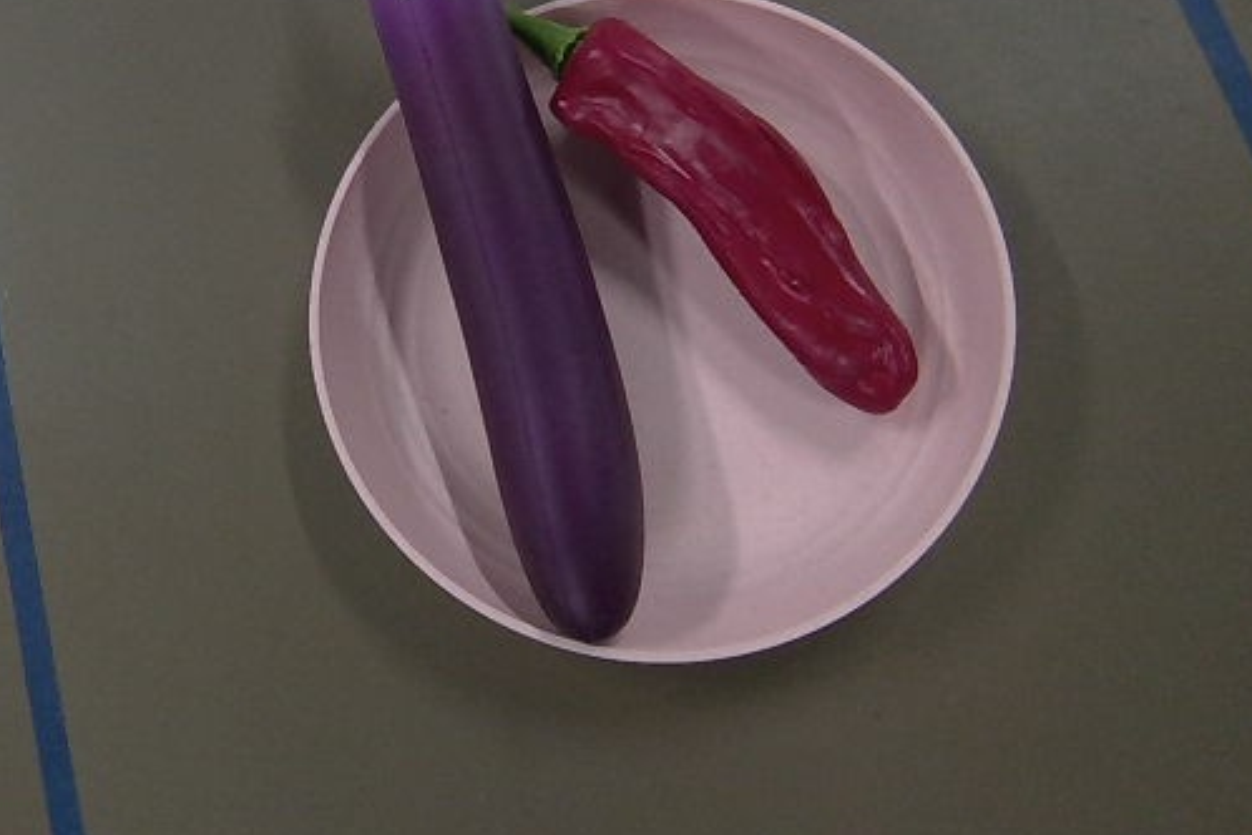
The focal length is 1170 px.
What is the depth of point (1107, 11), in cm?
36.3
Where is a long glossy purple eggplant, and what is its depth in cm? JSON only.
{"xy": [529, 305], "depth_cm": 32.0}
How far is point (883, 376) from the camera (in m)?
0.32
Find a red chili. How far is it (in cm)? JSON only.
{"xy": [730, 172], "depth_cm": 32.7}
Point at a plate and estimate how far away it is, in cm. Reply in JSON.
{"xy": [790, 501], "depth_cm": 34.0}
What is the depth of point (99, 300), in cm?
38.8
